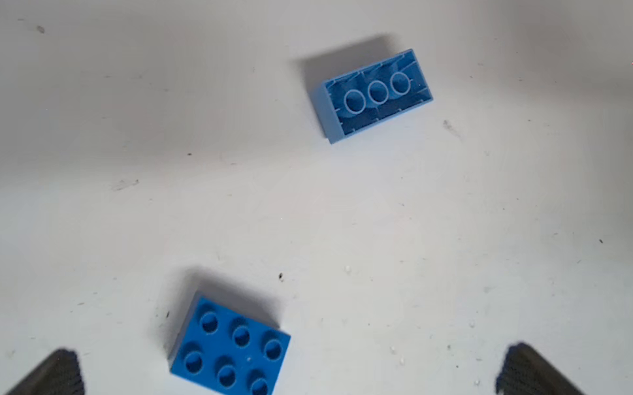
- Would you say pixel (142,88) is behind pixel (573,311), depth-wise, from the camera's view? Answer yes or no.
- no
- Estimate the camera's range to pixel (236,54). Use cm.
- 23.7 centimeters
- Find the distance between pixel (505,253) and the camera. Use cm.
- 29.1 centimeters
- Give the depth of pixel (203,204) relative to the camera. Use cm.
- 22.7 centimeters
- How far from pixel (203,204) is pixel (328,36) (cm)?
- 12.0 centimeters
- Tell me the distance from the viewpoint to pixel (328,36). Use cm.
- 25.9 centimeters
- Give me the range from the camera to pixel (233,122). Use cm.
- 23.5 centimeters
